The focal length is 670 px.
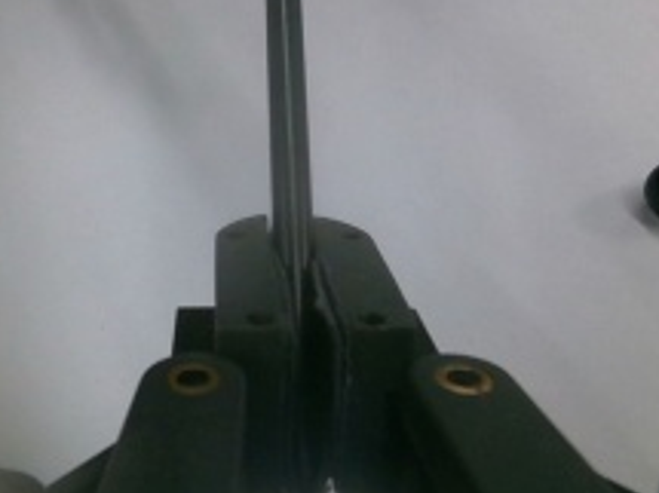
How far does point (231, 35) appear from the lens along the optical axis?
9.50 inches

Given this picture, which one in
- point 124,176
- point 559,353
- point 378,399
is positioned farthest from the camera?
point 124,176

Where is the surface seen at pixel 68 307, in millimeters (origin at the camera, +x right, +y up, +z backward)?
(-74, -18, -181)

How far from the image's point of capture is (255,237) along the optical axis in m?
0.11

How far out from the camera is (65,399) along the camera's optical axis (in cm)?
16.7

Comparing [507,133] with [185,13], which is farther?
[185,13]

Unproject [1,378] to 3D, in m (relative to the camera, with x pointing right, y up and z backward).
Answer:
(-0.088, -0.036, -0.169)

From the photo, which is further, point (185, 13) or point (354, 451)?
point (185, 13)

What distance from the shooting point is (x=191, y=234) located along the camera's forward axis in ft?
0.64

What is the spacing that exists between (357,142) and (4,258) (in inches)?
4.53

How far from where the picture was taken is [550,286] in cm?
18.8

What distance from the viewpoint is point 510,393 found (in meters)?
0.07

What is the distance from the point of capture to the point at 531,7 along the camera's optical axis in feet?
0.81

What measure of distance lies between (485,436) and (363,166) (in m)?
0.15

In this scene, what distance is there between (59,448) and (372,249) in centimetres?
10.8

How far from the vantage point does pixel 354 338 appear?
3.07 inches

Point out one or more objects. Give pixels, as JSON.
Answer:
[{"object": "thin brush", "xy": [286, 65]}]
